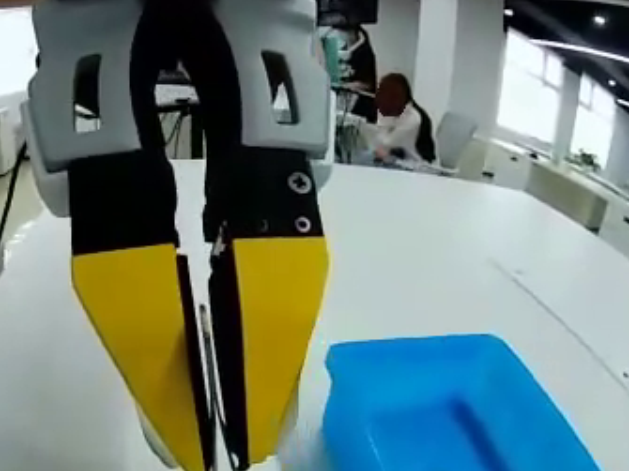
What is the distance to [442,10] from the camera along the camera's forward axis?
3727 millimetres

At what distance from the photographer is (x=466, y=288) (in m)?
0.409

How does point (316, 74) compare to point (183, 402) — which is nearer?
point (183, 402)

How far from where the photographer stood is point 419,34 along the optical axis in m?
4.131

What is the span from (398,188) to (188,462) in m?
0.738

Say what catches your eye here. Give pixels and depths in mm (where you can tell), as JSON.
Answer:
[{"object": "blue container", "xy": [383, 406], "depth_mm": 218}, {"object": "tweezers", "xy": [222, 440]}]

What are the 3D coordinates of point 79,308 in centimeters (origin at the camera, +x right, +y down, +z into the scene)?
(-18.3, 5.2, 26.8)

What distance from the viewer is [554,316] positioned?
1.287ft

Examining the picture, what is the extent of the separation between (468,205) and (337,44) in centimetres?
142.1

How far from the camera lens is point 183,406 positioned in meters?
0.065

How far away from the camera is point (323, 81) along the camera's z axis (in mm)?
103

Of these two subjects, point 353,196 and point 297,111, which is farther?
point 353,196

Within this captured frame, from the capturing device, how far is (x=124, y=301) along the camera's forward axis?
0.066m

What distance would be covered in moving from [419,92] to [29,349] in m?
4.635

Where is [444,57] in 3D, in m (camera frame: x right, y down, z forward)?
(1.455, -1.965, 3.855)

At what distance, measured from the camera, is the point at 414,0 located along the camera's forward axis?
14.200 ft

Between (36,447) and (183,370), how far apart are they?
0.543 ft

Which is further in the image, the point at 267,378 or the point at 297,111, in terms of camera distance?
the point at 297,111
